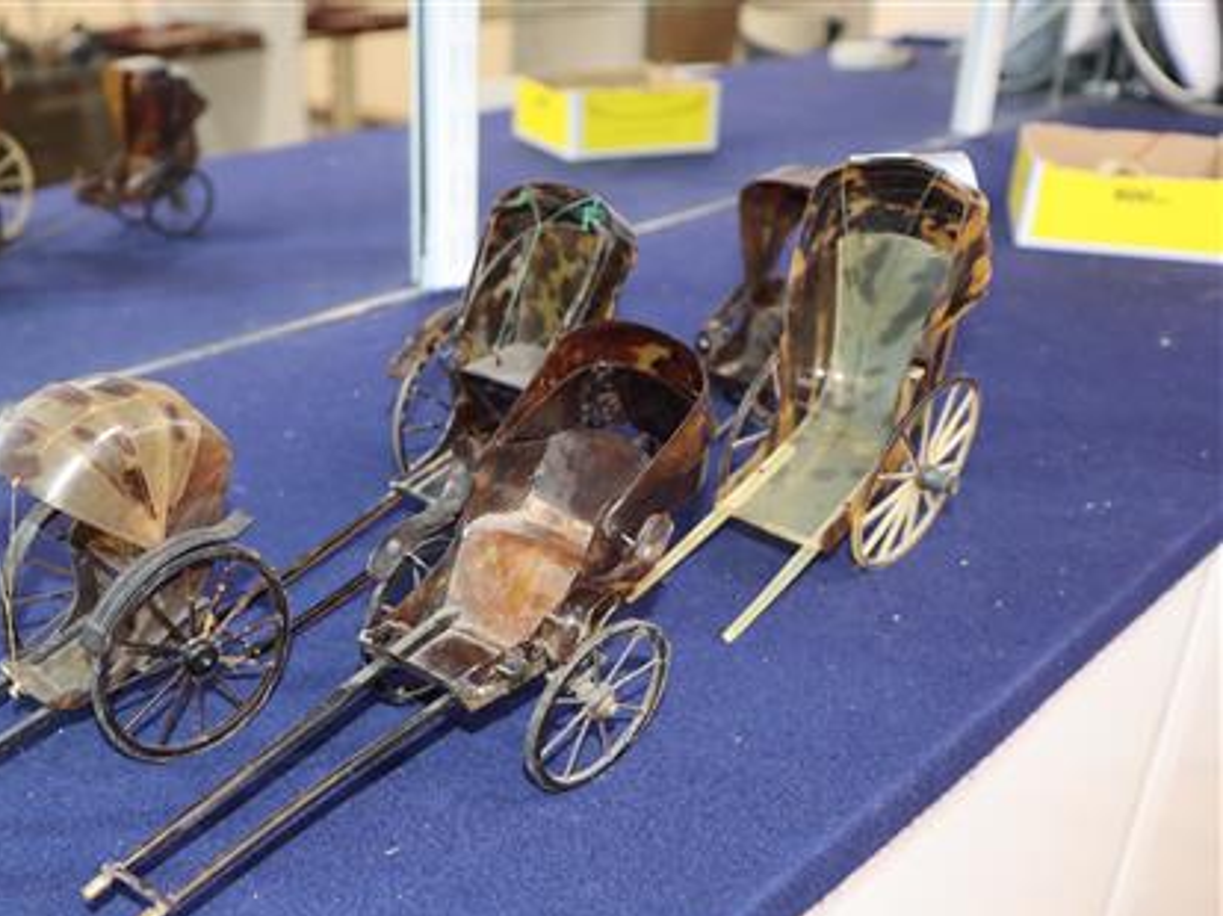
Question: Compare the depth of the cardboard box at (618, 113) and the rickshaw shaft at (296, 811). Which is farther?
Answer: the cardboard box

Question: Could you estimate how far point (533, 831) is from the camera?
Answer: 59.7 centimetres

Question: Determine whether point (858, 651) or point (447, 48) is closer to the camera.
Answer: point (858, 651)

Question: What is the distance between the camera and point (651, 19)?
Answer: 143.9 centimetres

Question: how far the rickshaw shaft at (296, 811) from the cardboard box at (618, 113)
Answer: 78.8 centimetres

